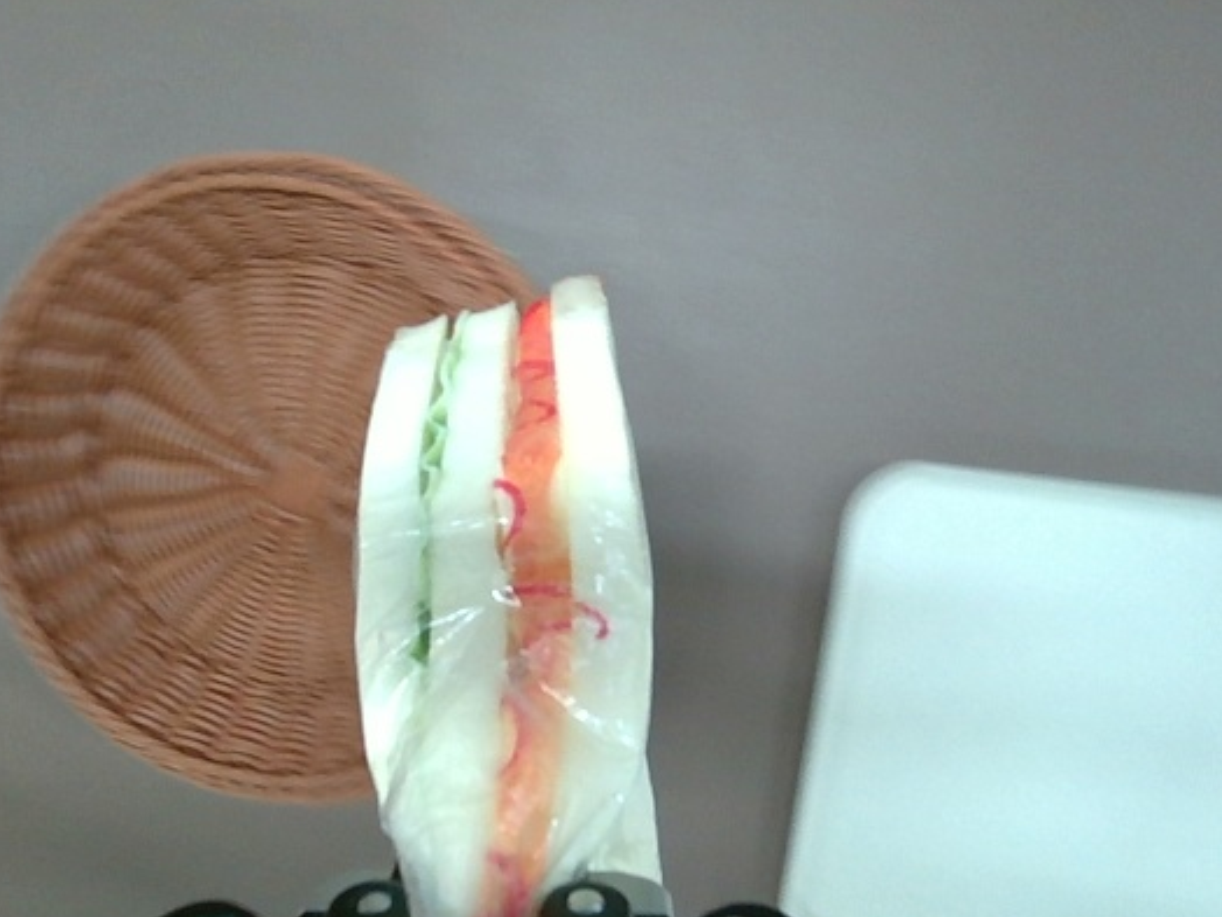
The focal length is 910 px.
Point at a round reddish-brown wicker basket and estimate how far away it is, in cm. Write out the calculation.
Location: (178, 376)
Edges: (119, 740), (311, 157)
Apparent size = sqrt((311 - 119)^2 + (740 - 157)^2) = 614 px
Physical size ≈ 28.0 cm
Depth = focal length * physical size / apparent size = 910 * 28.0 / 614 = 41.5 cm
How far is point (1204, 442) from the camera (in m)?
0.43
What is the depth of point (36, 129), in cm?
43.7
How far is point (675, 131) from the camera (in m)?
0.42
